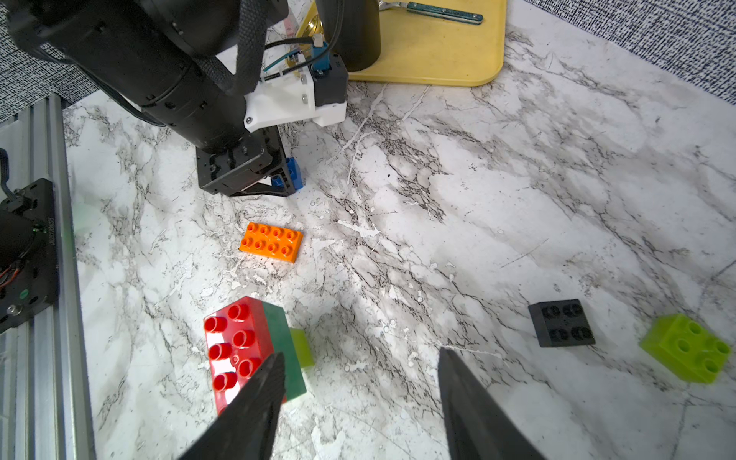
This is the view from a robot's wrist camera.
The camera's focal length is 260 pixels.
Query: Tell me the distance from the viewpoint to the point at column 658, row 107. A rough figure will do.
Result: Approx. 29 centimetres.
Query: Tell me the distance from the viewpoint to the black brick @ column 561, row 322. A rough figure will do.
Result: Approx. 20 centimetres.
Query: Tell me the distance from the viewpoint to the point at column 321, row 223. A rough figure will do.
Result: Approx. 29 centimetres.
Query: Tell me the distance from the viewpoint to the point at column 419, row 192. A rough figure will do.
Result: Approx. 29 centimetres.
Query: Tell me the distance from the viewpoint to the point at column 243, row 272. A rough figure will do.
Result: Approx. 28 centimetres.
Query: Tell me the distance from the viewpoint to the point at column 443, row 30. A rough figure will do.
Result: Approx. 39 centimetres.
